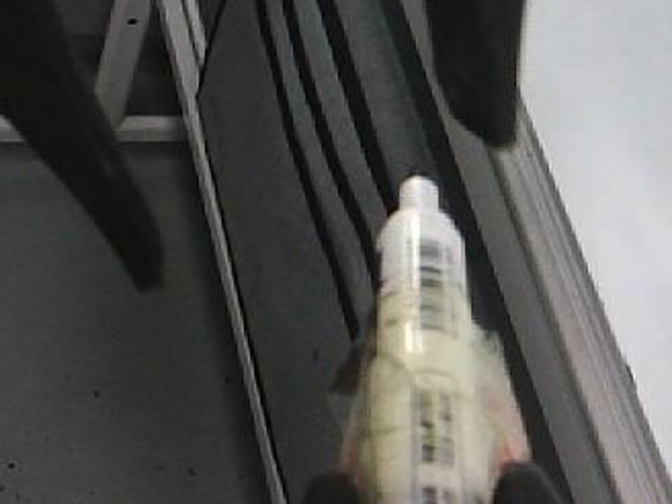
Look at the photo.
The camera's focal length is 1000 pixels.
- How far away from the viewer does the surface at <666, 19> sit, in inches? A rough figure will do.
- Somewhere near 14 inches.
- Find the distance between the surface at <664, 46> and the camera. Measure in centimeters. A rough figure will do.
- I'd estimate 34 centimeters.
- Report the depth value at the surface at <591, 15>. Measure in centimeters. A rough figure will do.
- Close to 36 centimeters.
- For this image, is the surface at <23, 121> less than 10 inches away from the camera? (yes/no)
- Yes
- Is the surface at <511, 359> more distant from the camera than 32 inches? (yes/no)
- No
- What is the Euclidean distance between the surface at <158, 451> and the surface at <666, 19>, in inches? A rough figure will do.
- Just about 35 inches.
